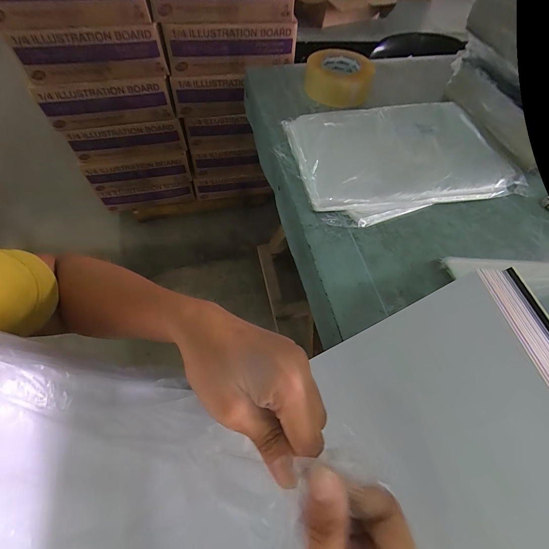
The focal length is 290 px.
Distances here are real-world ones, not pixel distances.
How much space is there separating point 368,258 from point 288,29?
105.3cm

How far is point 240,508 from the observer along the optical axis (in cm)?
17.2

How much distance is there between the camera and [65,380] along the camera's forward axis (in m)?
0.18

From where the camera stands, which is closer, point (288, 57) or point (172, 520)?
point (172, 520)

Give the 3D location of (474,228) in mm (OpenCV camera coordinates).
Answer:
(311, -72, 448)

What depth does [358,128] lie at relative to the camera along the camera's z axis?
1.696 feet

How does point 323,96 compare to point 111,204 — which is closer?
point 323,96

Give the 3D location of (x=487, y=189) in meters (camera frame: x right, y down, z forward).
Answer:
(0.350, -0.140, 0.476)

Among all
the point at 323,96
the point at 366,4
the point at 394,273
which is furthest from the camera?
the point at 366,4

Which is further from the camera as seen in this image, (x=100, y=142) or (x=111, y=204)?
(x=111, y=204)

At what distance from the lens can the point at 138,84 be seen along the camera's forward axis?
1.01m

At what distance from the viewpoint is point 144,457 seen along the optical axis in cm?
23.4

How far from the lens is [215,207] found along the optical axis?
4.980ft

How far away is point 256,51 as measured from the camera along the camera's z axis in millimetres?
1084

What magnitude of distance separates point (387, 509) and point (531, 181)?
0.61 m

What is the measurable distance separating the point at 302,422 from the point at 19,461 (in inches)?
5.83

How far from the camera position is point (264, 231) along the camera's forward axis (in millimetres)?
1397

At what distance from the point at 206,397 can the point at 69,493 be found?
0.10 metres

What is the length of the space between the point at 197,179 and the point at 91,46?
558 millimetres

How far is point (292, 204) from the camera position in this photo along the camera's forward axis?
1.531 ft

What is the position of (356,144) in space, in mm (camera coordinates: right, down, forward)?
(139, -219, 487)

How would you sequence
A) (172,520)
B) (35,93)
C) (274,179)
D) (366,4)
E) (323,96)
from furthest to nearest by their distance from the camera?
(366,4)
(35,93)
(323,96)
(274,179)
(172,520)

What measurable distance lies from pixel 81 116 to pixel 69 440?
1225mm
